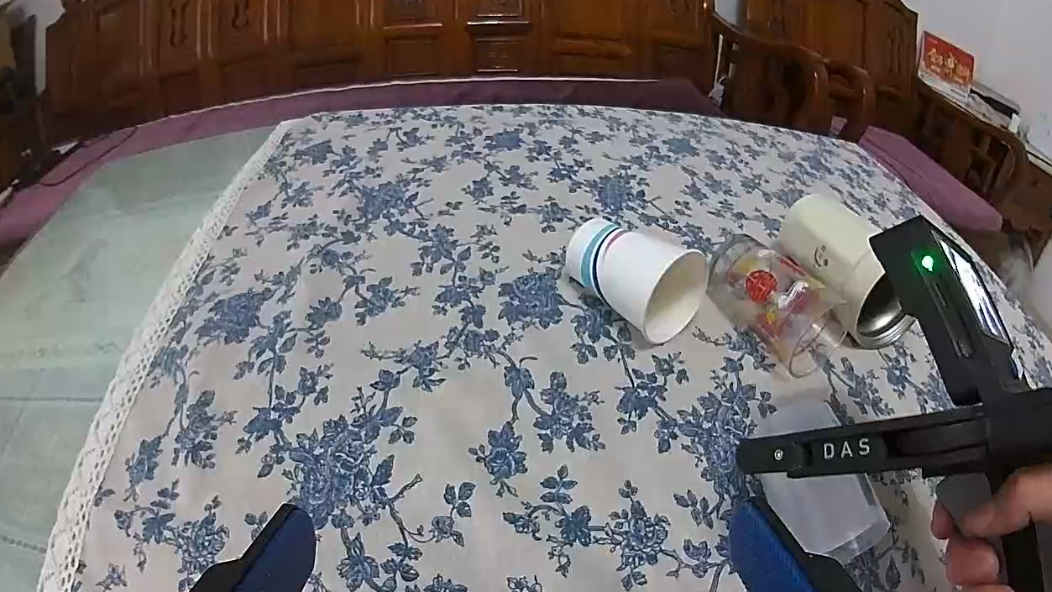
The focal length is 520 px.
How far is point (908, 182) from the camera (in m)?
0.897
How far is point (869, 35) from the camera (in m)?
1.133
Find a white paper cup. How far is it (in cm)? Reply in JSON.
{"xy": [652, 280], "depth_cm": 31.0}
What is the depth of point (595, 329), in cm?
36.2
